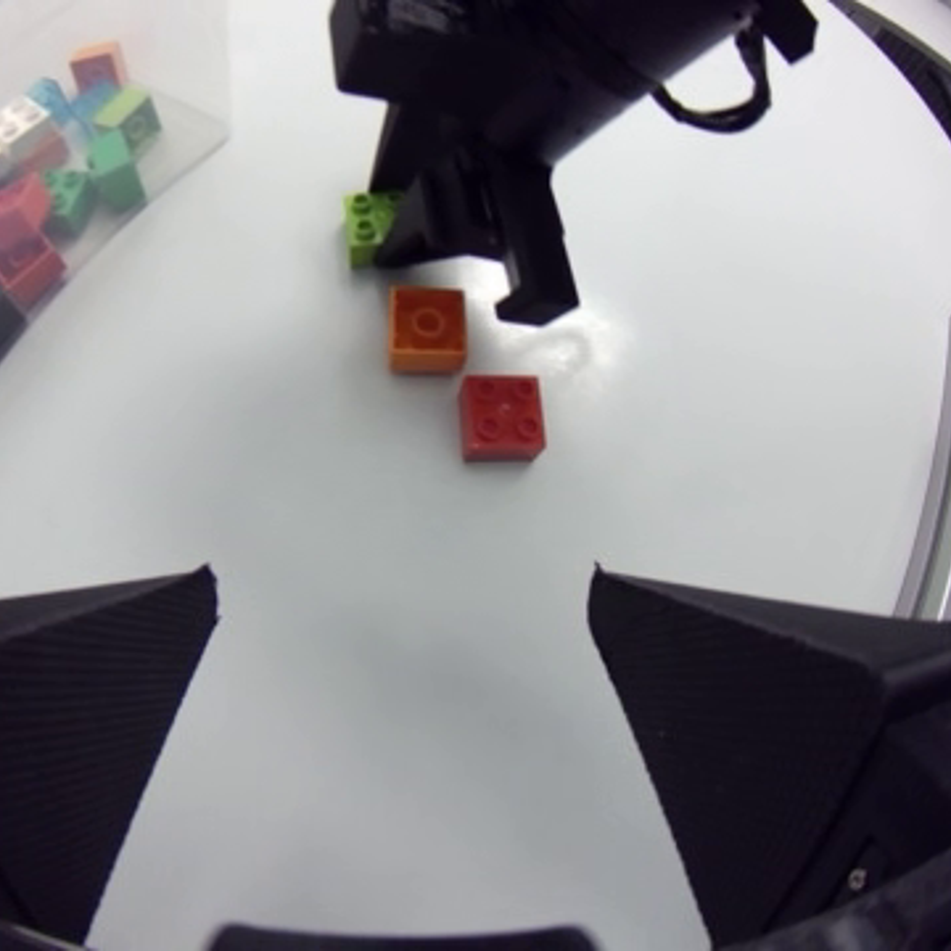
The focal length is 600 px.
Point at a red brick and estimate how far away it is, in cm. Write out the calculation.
Position in the image: (503, 416)
Endpoints: (501, 376), (501, 460)
Apparent size = 460 - 376 = 84 px
Real size: about 3.5 cm
Distance from the camera = focal length * real size / apparent size = 600 * 3.5 / 84 = 25.0 cm
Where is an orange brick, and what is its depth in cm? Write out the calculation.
Position in the image: (426, 328)
Endpoints: (426, 286), (426, 373)
Apparent size = 373 - 286 = 87 px
Real size: about 3.8 cm
Distance from the camera = focal length * real size / apparent size = 600 * 3.8 / 87 = 26.2 cm
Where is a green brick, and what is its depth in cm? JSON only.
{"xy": [368, 223], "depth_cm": 26.6}
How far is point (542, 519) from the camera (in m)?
0.245
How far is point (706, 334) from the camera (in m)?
0.281
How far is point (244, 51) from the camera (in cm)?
33.5
